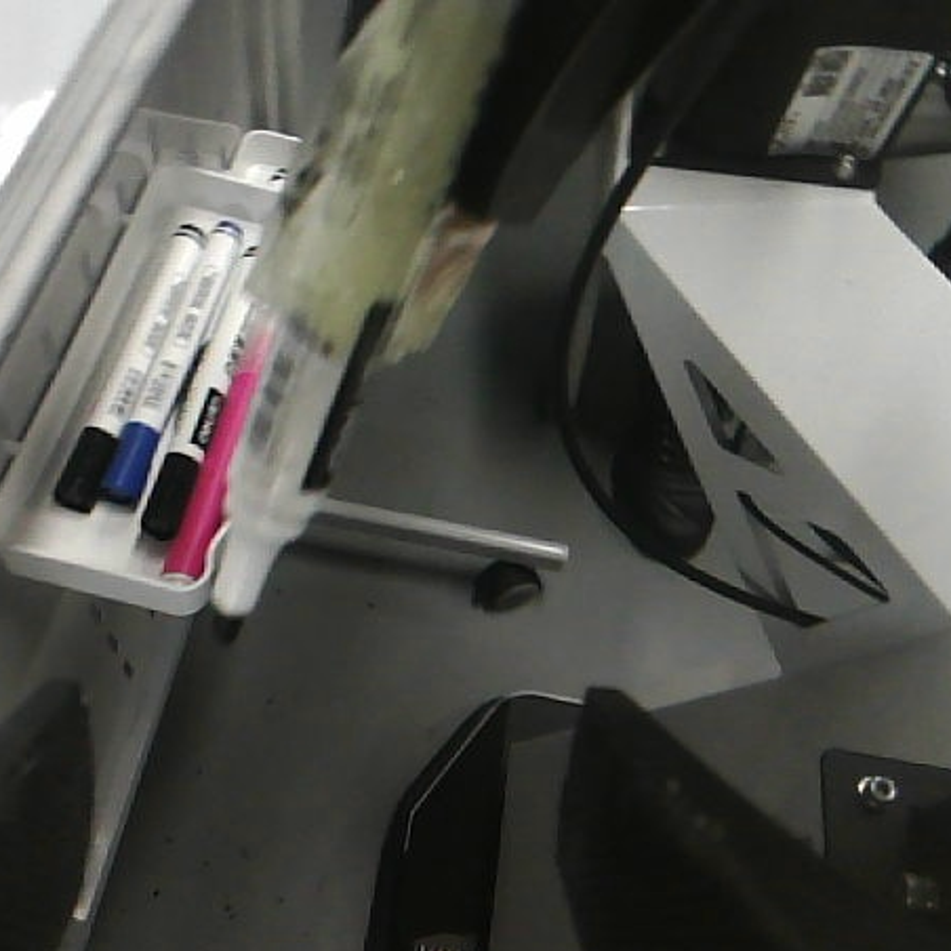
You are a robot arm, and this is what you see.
Horizontally speaking, is the taped pen at [200, 405] right of the tool tip?
[1] Yes
[2] No
[2] No
Relative to my fingertips, how far to the side is the marker at [81, 482]?
[1] 9.2 cm right
[2] 9.2 cm left
[2] 9.2 cm left
